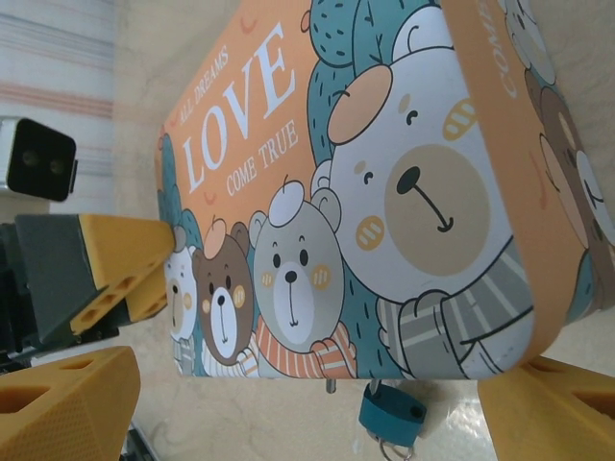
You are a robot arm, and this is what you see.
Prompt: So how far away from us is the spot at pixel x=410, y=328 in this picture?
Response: roughly 0.075 m

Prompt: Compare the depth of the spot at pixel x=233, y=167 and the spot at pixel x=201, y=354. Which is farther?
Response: the spot at pixel x=201, y=354

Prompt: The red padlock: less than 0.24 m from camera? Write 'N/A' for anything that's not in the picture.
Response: N/A

